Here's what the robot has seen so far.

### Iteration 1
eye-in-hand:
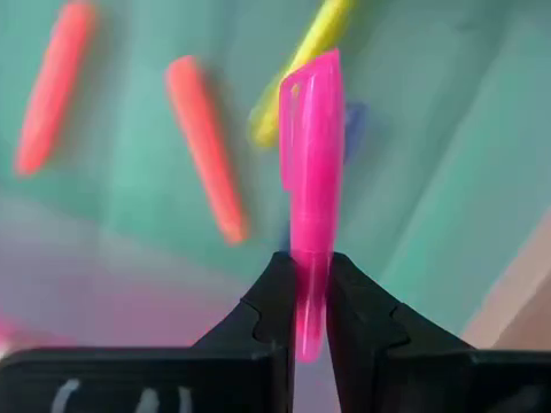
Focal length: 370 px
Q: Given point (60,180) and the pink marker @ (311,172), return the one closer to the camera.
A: pink marker @ (311,172)
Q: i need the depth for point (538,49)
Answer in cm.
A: 13.9
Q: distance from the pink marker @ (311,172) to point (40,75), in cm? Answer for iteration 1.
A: 15.7

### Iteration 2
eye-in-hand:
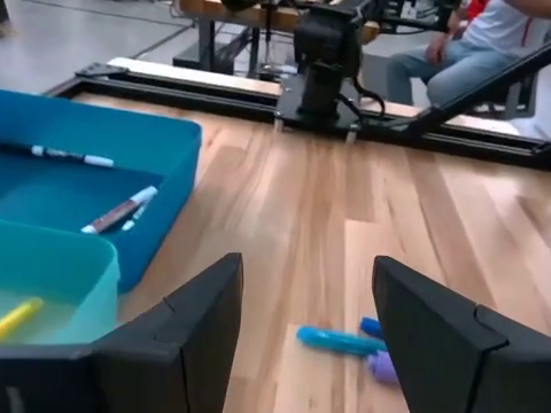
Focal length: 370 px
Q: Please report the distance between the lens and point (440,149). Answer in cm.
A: 54.6
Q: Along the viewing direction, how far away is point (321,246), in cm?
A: 35.8

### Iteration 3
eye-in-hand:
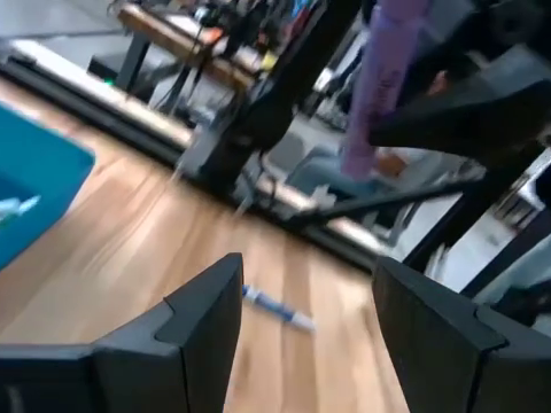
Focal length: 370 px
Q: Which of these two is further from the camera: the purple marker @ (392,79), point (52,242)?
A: point (52,242)
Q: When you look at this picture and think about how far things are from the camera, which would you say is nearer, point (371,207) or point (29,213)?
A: point (29,213)
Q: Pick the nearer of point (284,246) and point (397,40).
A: point (397,40)
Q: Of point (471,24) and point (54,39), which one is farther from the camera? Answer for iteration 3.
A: point (54,39)

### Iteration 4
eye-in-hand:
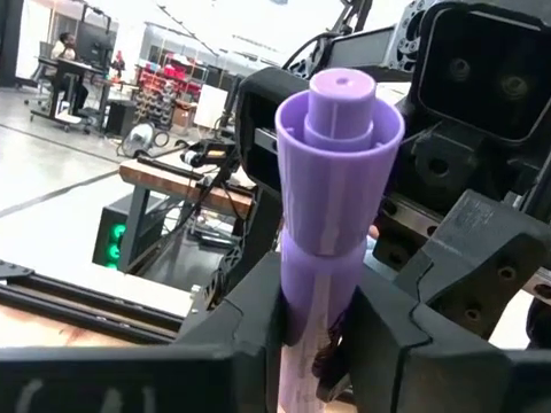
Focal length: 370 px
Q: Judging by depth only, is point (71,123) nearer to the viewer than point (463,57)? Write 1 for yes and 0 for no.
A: 0
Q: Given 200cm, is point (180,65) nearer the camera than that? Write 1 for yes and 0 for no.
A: 0
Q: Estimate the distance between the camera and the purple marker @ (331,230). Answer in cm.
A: 6.5
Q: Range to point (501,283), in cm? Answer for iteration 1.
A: 17.6

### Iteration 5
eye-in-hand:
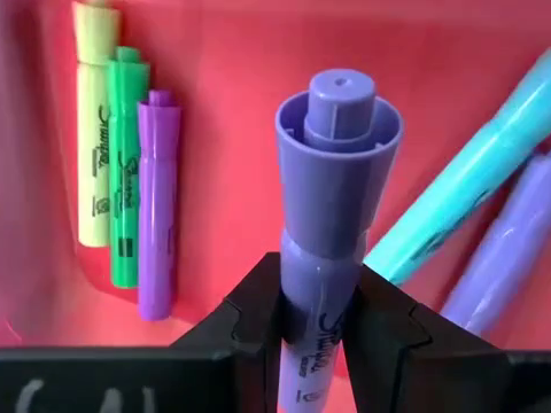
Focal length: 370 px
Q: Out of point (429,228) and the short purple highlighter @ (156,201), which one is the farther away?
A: short purple highlighter @ (156,201)
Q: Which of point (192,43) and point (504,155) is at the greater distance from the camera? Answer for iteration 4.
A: point (192,43)
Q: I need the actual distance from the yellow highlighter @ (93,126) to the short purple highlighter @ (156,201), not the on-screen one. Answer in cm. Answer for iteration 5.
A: 4.6

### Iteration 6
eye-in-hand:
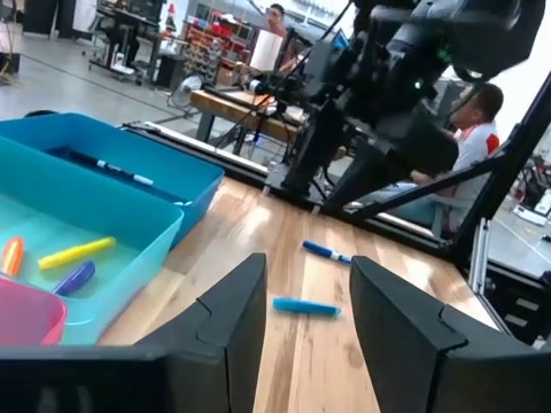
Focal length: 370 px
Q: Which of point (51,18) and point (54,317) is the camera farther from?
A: point (51,18)
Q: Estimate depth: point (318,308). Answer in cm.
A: 43.1
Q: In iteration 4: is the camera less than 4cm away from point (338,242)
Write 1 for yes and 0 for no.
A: 0
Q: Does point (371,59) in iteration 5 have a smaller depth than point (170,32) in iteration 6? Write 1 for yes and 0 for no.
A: 1
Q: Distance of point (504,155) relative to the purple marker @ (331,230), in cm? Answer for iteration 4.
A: 10.8
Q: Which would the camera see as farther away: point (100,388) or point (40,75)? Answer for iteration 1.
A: point (40,75)
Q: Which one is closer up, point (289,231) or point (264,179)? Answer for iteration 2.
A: point (289,231)
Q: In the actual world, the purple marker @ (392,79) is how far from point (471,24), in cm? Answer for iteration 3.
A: 8.3
